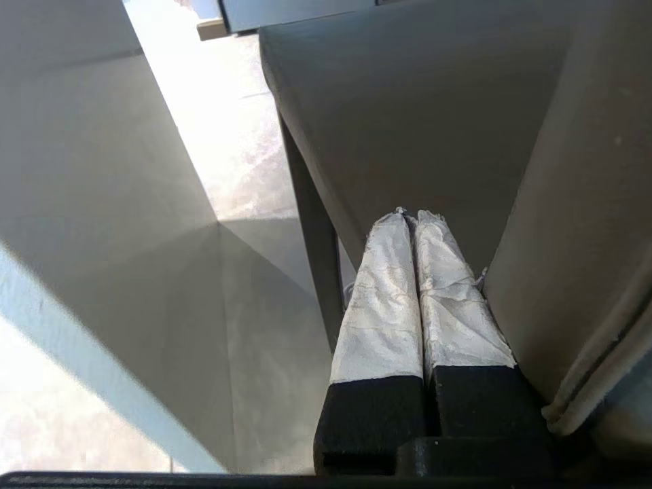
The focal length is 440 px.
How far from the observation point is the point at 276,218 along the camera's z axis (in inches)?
43.79

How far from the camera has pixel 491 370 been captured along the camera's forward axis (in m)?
0.079

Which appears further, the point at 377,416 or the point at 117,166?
the point at 117,166

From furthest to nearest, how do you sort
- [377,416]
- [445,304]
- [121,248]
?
[121,248] > [445,304] > [377,416]

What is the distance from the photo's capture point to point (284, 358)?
832 millimetres

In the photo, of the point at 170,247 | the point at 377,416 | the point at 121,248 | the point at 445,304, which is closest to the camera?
the point at 377,416

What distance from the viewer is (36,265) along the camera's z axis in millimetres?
320

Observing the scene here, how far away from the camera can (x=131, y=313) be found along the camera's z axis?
461 millimetres

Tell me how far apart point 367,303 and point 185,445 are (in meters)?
0.529

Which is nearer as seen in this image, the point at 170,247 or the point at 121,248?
the point at 121,248

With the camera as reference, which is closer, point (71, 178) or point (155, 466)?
point (71, 178)

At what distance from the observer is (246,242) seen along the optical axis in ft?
3.465

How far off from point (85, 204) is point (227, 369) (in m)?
0.480

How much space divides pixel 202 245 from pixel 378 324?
83.2 cm

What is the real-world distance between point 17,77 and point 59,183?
83 millimetres

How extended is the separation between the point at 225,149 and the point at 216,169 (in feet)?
0.320

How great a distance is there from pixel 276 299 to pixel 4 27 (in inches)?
25.55

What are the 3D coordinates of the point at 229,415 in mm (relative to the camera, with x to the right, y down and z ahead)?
(-158, 284, 744)

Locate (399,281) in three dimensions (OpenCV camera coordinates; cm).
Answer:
(1.8, 0.9, 10.3)

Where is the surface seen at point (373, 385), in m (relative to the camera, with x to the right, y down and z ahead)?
(0.009, 0.026, 0.079)

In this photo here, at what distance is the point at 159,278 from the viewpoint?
580 mm

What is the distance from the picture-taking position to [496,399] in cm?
7.4

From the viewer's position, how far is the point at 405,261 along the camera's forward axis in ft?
0.358
